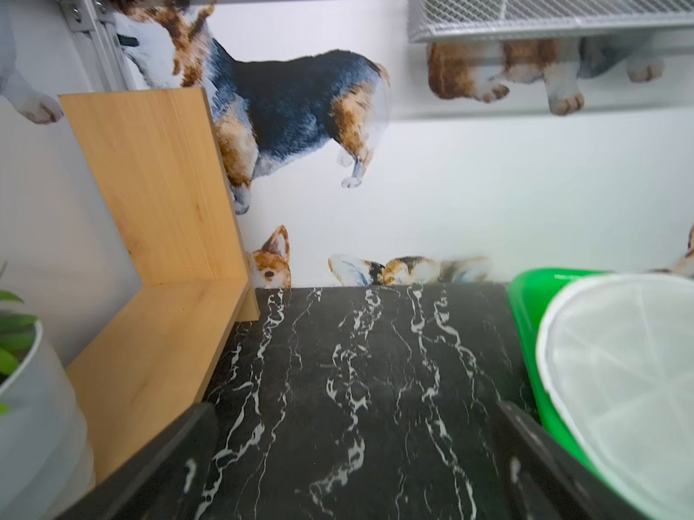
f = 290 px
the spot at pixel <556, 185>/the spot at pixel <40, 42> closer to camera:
spot at pixel <40, 42>
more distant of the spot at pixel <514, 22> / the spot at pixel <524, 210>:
spot at pixel <524, 210>
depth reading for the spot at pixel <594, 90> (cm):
38
